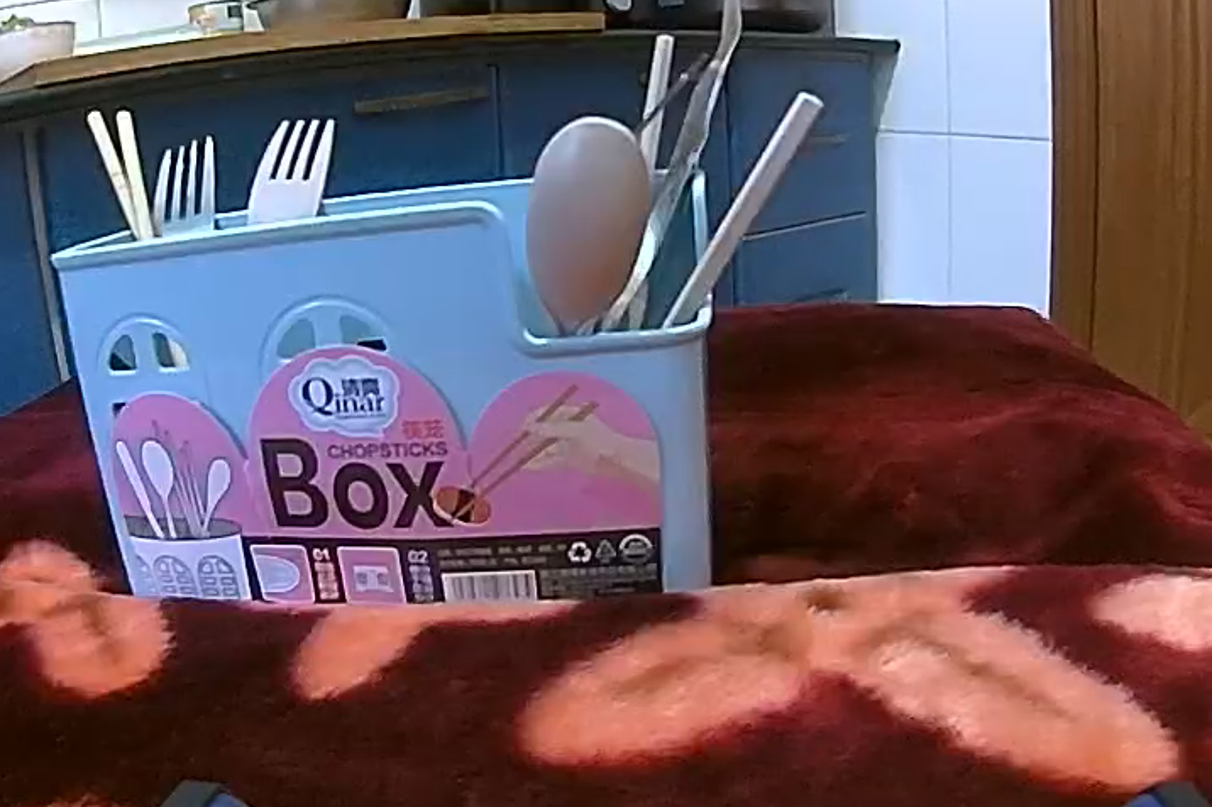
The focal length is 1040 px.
Suppose a hand passes sideways just in front of the lens, blocking the spoon at (588, 202) earlier than the metal fork at (297, 163). From which side, left or right, did it enter?

right

Which direction, right or left as seen by the camera, moves the metal fork at (297, 163) horizontally farther from the spoon at (588, 202)?

left

